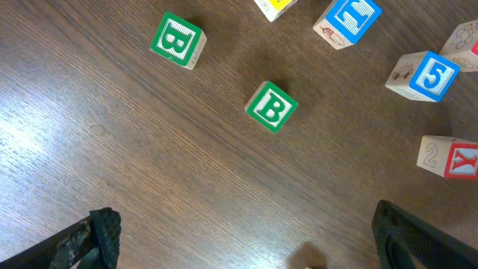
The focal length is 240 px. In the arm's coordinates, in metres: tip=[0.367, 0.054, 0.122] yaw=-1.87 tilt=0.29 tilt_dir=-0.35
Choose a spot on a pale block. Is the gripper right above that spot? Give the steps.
Pale block: at (449, 153)
Spot straight below the gripper: (236, 147)
Error right in the picture ≈ 0.176 m
Error up in the picture ≈ 0.003 m
Picture right, in the arm's axes = (cos(yaw), sin(yaw)) = (cos(-1.87), sin(-1.87)) = (-0.295, -0.956)
Picture up, in the arm's axes = (-sin(yaw), cos(yaw)) = (0.956, -0.295)
Move = error right · picture right + error up · picture up = 0.176 · (-0.295, -0.956) + 0.003 · (0.956, -0.295) = (-0.049, -0.169) m
Target = tip + move = (0.367, 0.054) + (-0.049, -0.169) = (0.318, -0.115) m
Distance to move = √((-0.049)² + (-0.169)²) = 0.176 m
Lined up (within 0.02 m)? 0.176 ≥ 0.02, so no
